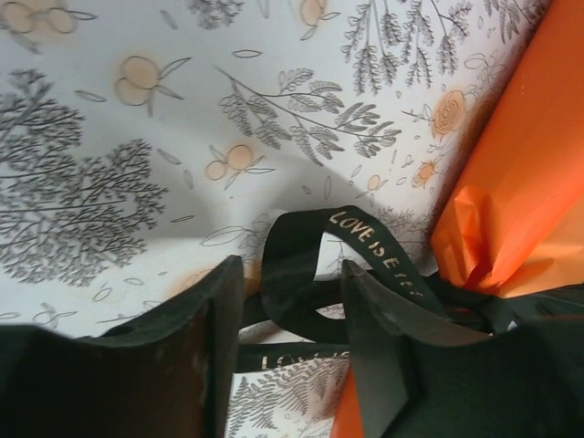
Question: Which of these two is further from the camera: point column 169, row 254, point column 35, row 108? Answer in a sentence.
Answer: Point column 169, row 254 is more distant.

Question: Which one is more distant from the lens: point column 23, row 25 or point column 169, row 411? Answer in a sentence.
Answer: Point column 23, row 25 sits farther back.

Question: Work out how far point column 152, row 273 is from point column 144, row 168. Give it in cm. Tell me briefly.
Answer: 5 centimeters or so.

